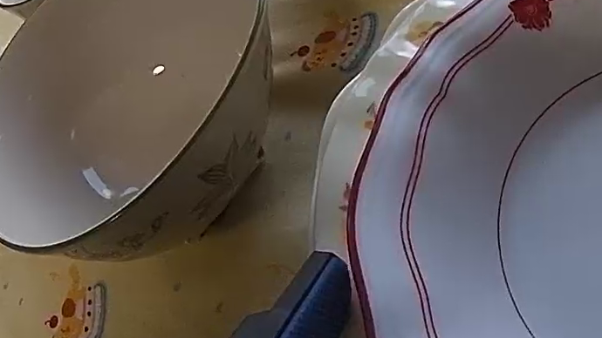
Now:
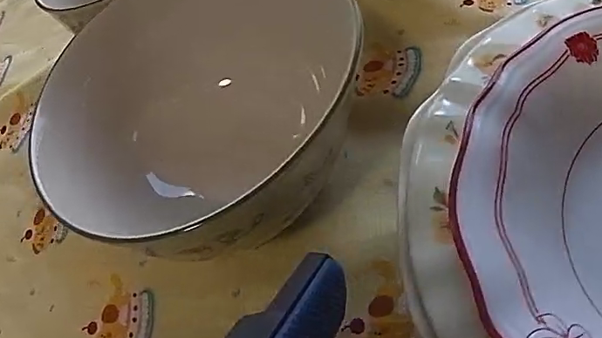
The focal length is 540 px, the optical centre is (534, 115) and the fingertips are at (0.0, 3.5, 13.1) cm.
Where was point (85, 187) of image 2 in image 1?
[24, 188]
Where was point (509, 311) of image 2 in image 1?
out of view
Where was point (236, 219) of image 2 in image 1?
[133, 223]
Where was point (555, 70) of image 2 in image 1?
[495, 39]
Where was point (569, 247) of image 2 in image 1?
[503, 256]
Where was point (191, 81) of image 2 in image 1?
[129, 69]
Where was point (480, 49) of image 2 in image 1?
[418, 15]
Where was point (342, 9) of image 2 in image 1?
out of view
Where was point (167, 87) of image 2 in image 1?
[107, 77]
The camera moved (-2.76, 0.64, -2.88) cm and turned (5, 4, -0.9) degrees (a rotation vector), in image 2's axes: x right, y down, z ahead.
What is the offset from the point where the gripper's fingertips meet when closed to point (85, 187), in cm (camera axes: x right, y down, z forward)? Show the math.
Same point in image 1: (24, 188)
Lens distortion: too large to triangulate
Depth ≈ 13.1 cm
Right of the camera ≈ -14.9 cm
Down from the camera ≈ 2.4 cm
From the fingertips = (right, down, depth) - fingertips = (-14.9, 2.4, 13.1) - (0.0, 3.5, 13.1) = (-14.9, -1.1, 0.0) cm
If I closed now, would that point be between the fingertips? no
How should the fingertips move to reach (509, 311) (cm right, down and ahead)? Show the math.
Same point in image 1: out of view, so can't triangulate
Depth ≈ 12.0 cm
Right of the camera ≈ -0.6 cm
Down from the camera ≈ 4.6 cm
From the fingertips = (right, down, depth) - fingertips = (-0.6, 4.6, 12.0) - (0.0, 3.5, 13.1) = (-0.6, 1.1, -1.1) cm
If I closed now, would that point be between the fingertips? yes
